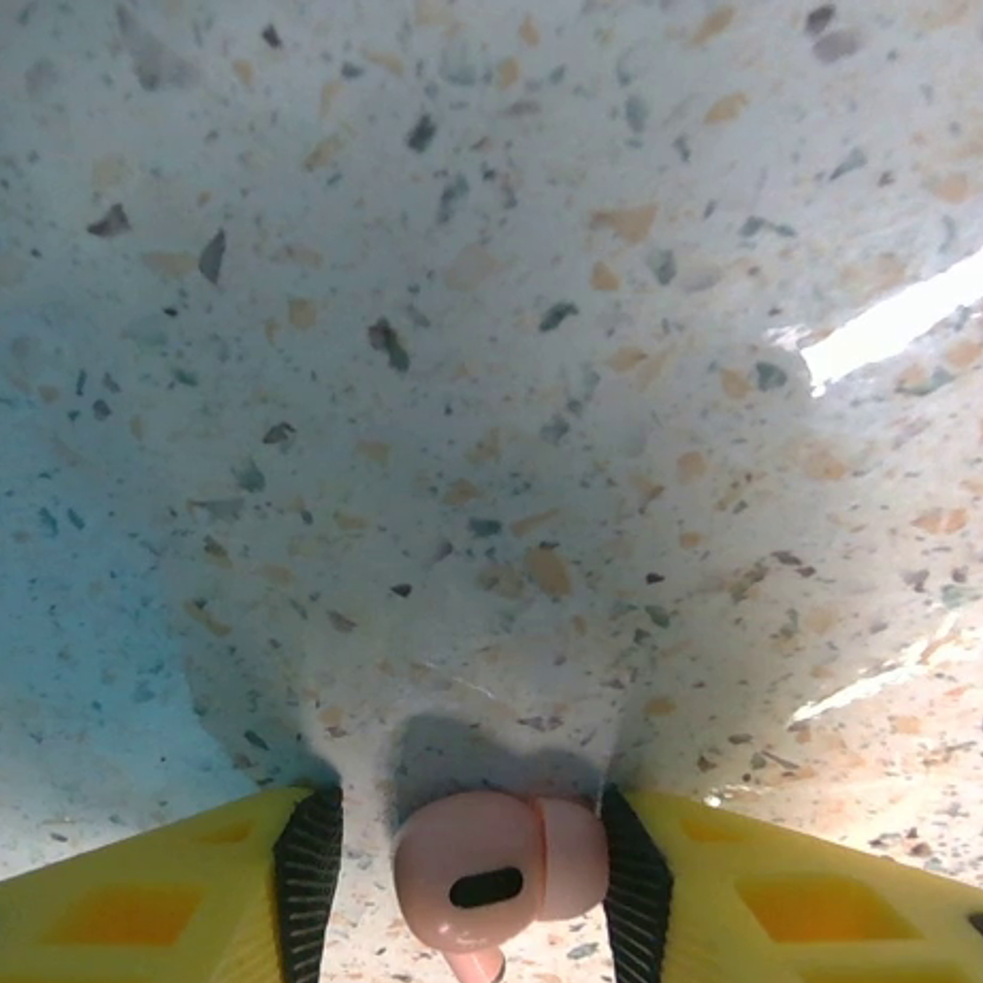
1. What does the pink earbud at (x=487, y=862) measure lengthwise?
2.1 cm
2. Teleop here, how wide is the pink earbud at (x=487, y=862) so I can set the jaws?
1.5 cm
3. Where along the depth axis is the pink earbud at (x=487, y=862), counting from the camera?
8.0 cm
